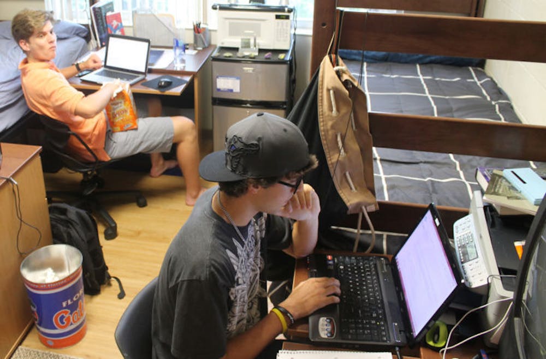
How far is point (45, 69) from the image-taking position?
273cm

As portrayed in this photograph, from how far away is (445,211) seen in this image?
72.3 inches

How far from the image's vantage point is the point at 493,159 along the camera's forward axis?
2.52m

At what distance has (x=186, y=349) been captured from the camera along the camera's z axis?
4.25 ft

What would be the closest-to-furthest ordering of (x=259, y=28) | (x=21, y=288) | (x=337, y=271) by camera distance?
1. (x=337, y=271)
2. (x=21, y=288)
3. (x=259, y=28)

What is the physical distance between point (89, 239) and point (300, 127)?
1312 millimetres

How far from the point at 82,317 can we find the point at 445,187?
164 centimetres

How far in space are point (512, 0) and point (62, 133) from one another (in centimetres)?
279

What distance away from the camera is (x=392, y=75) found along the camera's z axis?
3.48 meters

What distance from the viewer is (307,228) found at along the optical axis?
165 cm

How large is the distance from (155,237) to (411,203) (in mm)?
1567

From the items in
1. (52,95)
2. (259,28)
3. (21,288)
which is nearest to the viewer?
(21,288)

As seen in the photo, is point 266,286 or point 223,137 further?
point 223,137

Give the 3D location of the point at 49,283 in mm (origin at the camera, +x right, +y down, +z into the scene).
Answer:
(-876, 408, 2107)

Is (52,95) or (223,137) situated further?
(223,137)

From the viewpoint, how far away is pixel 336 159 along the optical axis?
1.68 metres

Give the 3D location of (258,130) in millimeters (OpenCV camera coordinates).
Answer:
(-35, -120, 1308)

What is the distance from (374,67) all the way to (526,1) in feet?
3.21

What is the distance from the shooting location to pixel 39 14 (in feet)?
8.96

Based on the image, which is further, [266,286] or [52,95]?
[52,95]

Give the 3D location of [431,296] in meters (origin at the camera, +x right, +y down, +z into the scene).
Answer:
(0.39, 0.29, 1.32)

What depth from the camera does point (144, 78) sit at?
10.6 ft

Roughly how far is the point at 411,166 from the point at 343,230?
703mm
